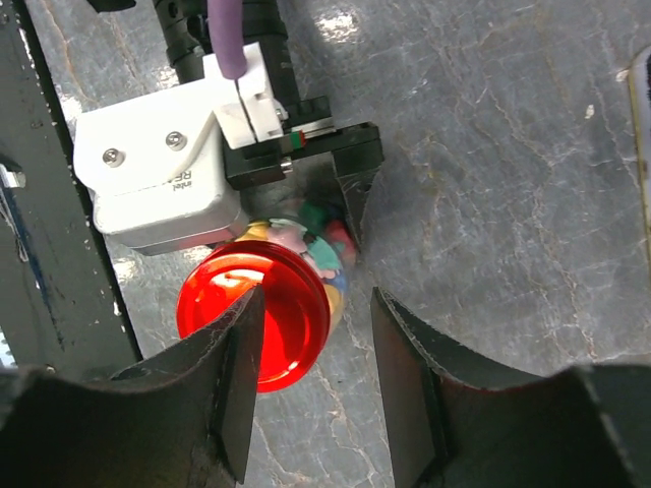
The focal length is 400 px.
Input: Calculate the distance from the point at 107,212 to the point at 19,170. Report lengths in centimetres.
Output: That's roughly 25.6 centimetres.
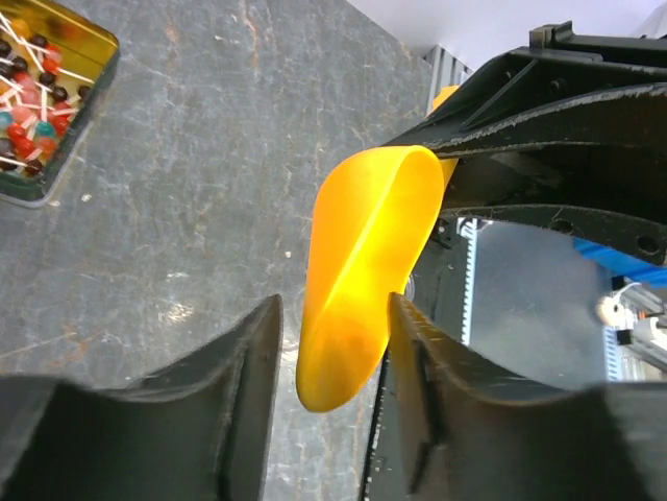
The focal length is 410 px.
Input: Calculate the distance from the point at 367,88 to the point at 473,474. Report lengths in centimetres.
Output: That's roughly 62.6 centimetres.
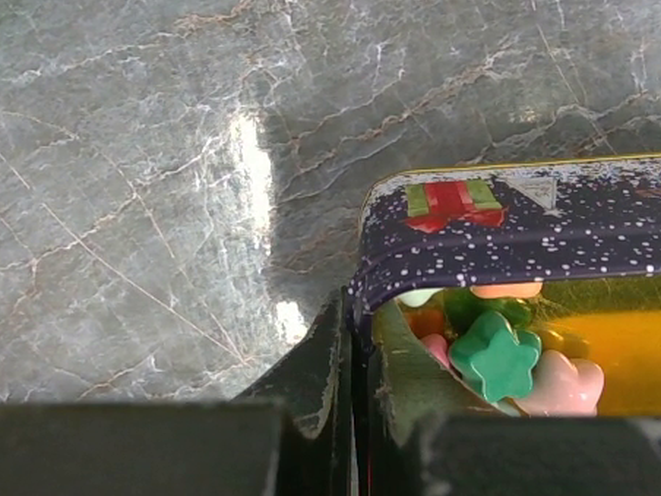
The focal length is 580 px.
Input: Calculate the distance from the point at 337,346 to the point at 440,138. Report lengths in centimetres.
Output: That's roughly 8.0 centimetres.
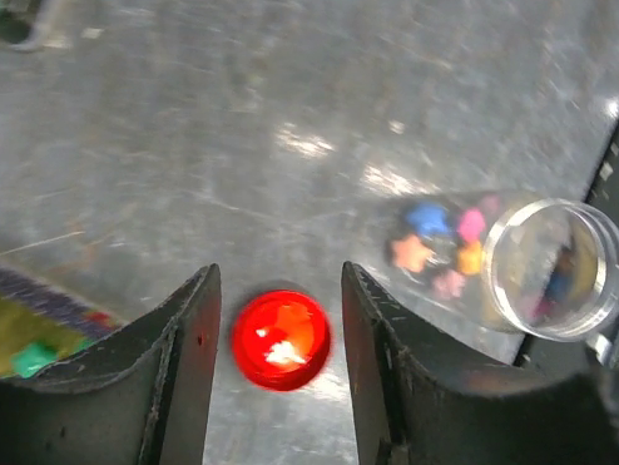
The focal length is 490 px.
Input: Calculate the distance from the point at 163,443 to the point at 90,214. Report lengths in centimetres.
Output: That's roughly 25.1 centimetres.
